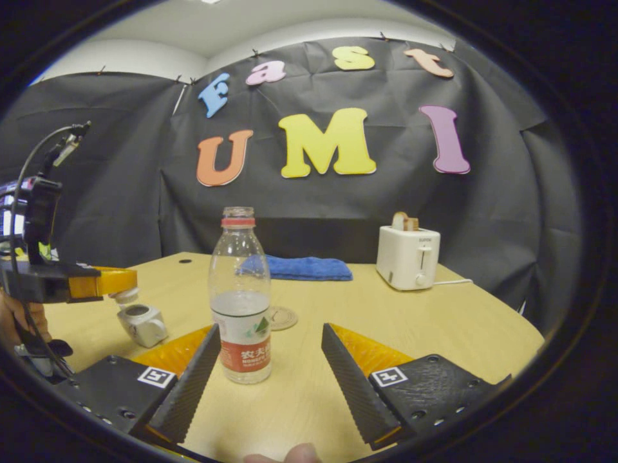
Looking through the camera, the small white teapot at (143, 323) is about eighteen centimetres away.
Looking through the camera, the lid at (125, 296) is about seventeen centimetres away.
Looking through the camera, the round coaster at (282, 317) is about thirty-five centimetres away.
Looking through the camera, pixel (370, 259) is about seventy-two centimetres away.
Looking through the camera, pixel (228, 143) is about eighty-two centimetres away.
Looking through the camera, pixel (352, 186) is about sixty-eight centimetres away.
